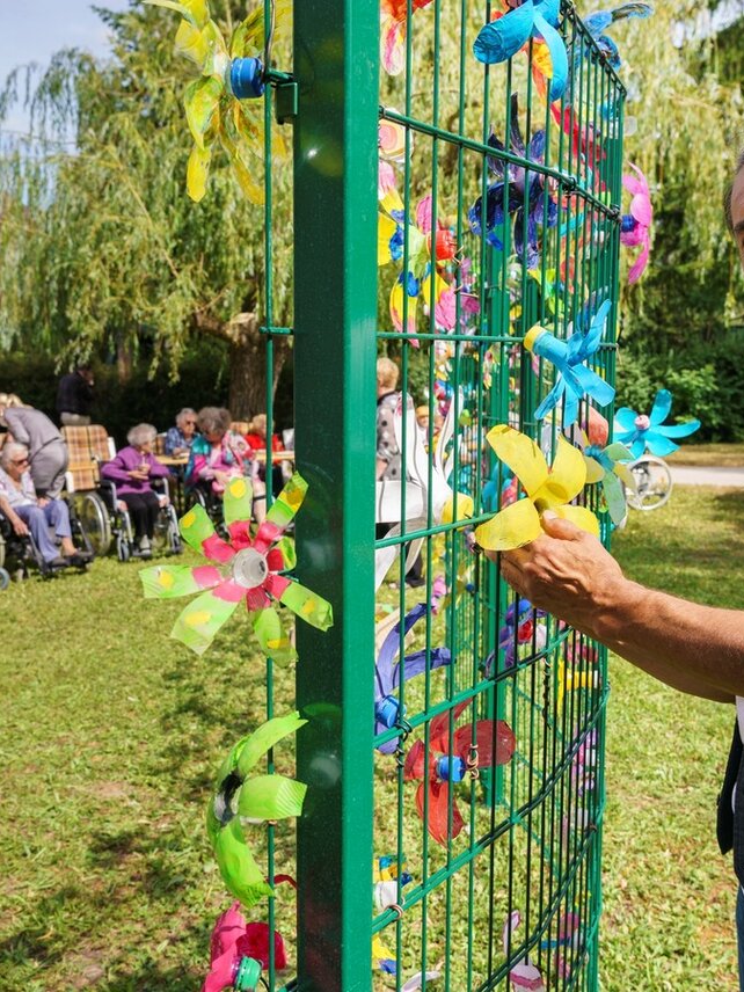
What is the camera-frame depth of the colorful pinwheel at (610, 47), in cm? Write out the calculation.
Edges: (650, 4), (614, 69)
True size parallel to the image plane ≈ 12.7 cm
Size in the image = sqrt((650 - 614)^2 + (69 - 4)^2) = 74 px
Focal length ≈ 940 px
Distance from the camera = focal length * true size / size in the image = 940 * 12.7 / 74 = 161.3 cm
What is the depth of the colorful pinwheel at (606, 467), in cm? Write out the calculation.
Edges: (593, 408), (617, 527)
True size parallel to the image plane ≈ 18.6 cm
Size in the image = sqrt((617 - 593)^2 + (527 - 408)^2) = 121 px
Distance from the camera = focal length * true size / size in the image = 940 * 18.6 / 121 = 144.5 cm
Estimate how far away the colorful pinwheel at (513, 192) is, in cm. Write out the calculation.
Edges: (516, 94), (479, 233)
True size parallel to the image plane ≈ 22.0 cm
Size in the image = sqrt((516 - 479)^2 + (233 - 94)^2) = 144 px
Distance from the camera = focal length * true size / size in the image = 940 * 22.0 / 144 = 143.6 cm
